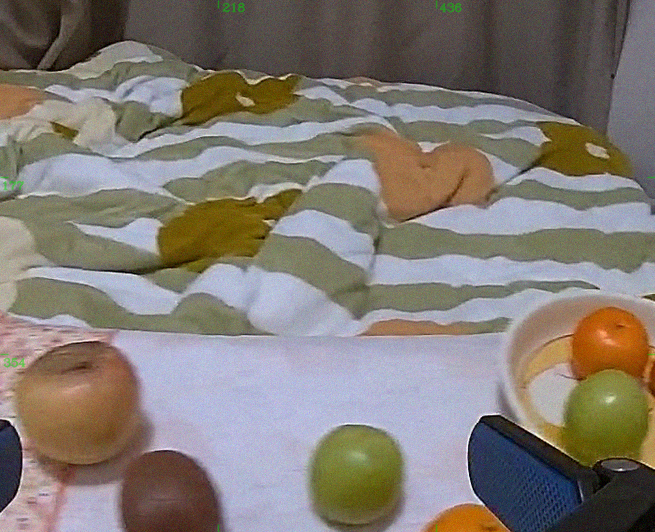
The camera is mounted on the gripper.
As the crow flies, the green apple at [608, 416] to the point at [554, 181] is 78.7cm.
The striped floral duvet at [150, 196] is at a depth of 94.6cm.
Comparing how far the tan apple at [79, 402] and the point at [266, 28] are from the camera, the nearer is the tan apple at [79, 402].
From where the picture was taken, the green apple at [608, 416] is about 38.6cm away.
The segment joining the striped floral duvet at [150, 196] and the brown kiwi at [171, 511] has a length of 68.5cm.
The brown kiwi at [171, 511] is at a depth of 31.9cm.
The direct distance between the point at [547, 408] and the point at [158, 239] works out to 57.8cm.
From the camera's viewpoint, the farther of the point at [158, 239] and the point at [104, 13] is the point at [104, 13].
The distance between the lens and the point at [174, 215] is 92.3cm.
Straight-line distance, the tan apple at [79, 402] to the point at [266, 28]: 129.7cm.
